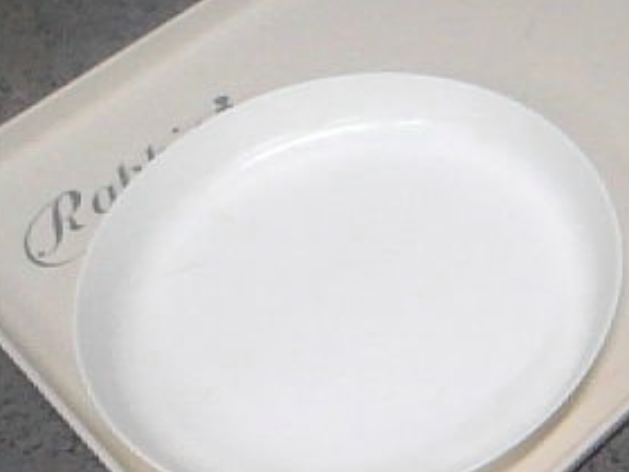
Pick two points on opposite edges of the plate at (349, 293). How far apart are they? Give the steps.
Physical size ≈ 18.1 cm
Edges: (77, 291), (618, 291)
Apparent size = 618 - 77 = 541 px
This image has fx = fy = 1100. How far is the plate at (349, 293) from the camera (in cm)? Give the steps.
Depth = focal length × physical size / apparent size = 1100 × 18.1 / 541 = 36.8 cm
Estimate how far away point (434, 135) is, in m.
0.415
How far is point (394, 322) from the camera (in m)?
0.372
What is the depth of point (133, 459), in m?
0.350
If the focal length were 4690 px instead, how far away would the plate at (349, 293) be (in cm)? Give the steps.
Depth = focal length × physical size / apparent size = 4690 × 18.1 / 541 = 156.9 cm
